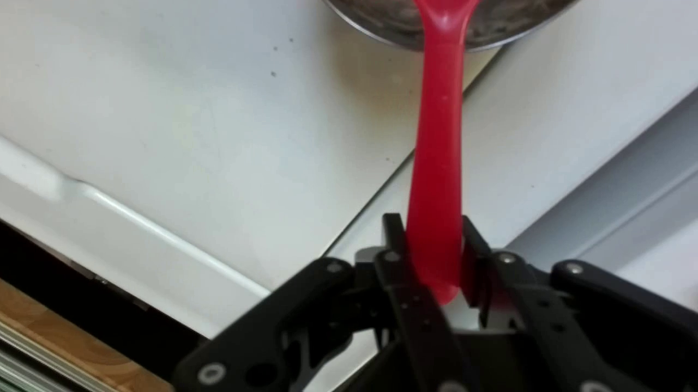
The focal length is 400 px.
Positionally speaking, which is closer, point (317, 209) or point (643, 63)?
point (643, 63)

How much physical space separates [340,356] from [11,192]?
0.291 meters

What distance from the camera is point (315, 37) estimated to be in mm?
210

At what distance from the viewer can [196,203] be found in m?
0.281

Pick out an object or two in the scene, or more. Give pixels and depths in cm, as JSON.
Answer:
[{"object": "red spoon", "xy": [440, 125], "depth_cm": 14.5}]

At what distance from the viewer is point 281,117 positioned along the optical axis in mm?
236

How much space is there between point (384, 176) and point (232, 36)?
11.7cm

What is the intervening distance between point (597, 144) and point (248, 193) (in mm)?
210

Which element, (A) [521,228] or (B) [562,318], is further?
(A) [521,228]

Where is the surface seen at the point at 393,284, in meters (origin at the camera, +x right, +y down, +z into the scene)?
(0.011, 0.023, 0.106)

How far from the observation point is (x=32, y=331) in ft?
1.391

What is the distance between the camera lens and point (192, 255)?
1.014 ft

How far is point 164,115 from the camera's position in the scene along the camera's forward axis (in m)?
0.249

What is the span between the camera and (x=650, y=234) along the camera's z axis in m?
0.250

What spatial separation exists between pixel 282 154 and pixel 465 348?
18.5 centimetres

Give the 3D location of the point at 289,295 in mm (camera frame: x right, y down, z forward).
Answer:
(-17, 26, 106)

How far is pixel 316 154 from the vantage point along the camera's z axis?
24.6cm

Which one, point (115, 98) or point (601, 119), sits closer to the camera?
point (601, 119)
